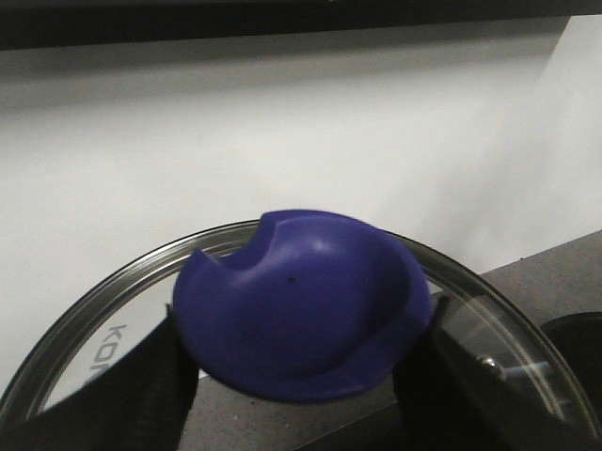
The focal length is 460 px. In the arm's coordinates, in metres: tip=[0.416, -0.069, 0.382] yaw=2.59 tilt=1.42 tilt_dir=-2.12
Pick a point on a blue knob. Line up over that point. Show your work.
Blue knob: at (304, 317)
Going straight down, the gripper lands at: (299, 338)
Error right in the picture ≈ 0.002 m
Error up in the picture ≈ -0.003 m
Picture right, in the arm's axes = (cos(yaw), sin(yaw)) = (cos(2.59), sin(2.59)) = (-0.852, 0.524)
Picture up, in the arm's axes = (-sin(yaw), cos(yaw)) = (-0.524, -0.852)
Move = error right × picture right + error up × picture up = 0.002 × (-0.852, 0.524) + (-0.003) × (-0.524, -0.852) = (0.000, 0.004) m
New position = tip + move = (0.416, -0.069) + (0.000, 0.004) = (0.416, -0.065) m
Length of the move = √(0.000² + 0.004²) = 0.004 m
Already lined up (within 0.02 m)? 0.004 < 0.02, so yes
